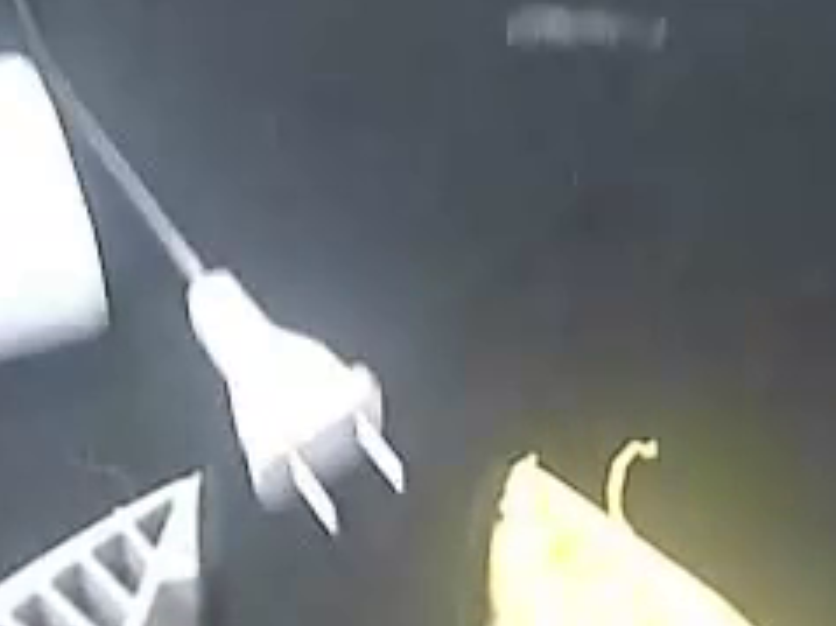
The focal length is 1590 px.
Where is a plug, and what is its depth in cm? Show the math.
Location: (264, 358)
Endpoints: (237, 415), (361, 368)
Span in pixels = sqrt((361 - 237)^2 + (415 - 368)^2) = 133 px
Physical span: about 2.5 cm
Distance = focal length * physical span / span in pixels = 1590 * 2.5 / 133 = 29.9 cm
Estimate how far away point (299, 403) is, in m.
0.288
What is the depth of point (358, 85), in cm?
34.7
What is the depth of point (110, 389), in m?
0.295
